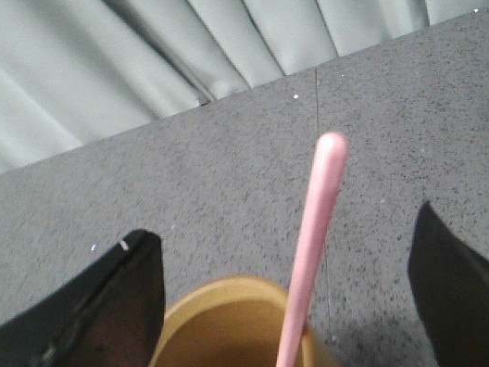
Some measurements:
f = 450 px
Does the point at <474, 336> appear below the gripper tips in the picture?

Yes.

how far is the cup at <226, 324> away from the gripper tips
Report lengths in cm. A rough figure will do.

Looks like 12 cm.

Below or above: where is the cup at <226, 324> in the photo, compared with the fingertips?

In the photo, the cup at <226, 324> is below the fingertips.

